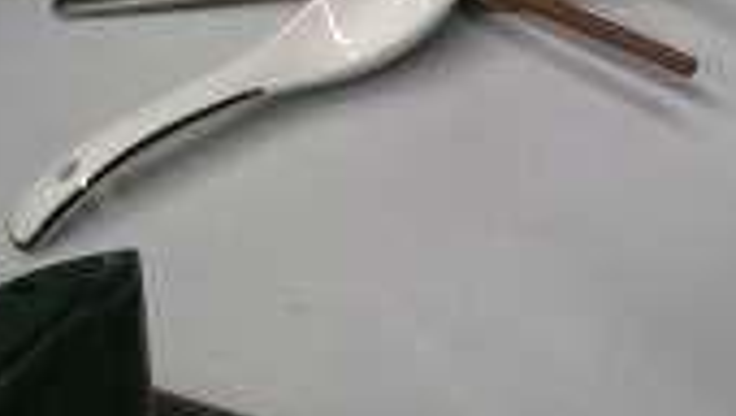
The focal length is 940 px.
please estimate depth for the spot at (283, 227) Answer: approximately 21.7 cm
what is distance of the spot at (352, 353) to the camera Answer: approximately 18.7 cm
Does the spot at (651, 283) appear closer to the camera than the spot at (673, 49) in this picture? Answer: yes
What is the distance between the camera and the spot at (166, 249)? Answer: approximately 22.3 cm
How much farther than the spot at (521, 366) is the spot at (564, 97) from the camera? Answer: approximately 4.8 cm
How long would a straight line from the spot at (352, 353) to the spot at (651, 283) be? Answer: approximately 6.0 cm
